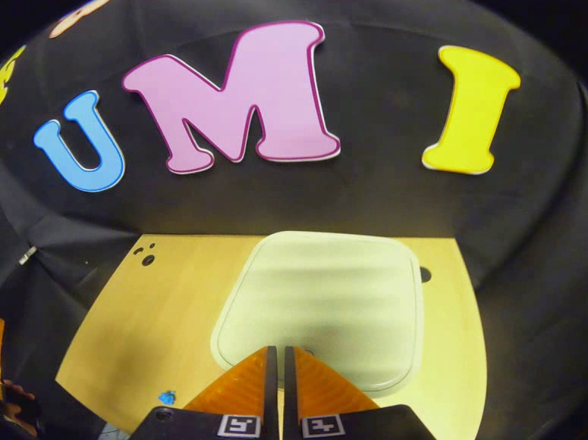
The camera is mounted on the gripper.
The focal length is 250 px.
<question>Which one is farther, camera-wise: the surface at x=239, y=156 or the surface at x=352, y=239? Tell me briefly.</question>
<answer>The surface at x=239, y=156, it's more distant.</answer>
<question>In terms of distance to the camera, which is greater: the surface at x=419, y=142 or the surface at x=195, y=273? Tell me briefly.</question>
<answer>The surface at x=195, y=273.</answer>
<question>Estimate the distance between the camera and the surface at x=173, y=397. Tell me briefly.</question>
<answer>Approximately 12.6 inches.</answer>
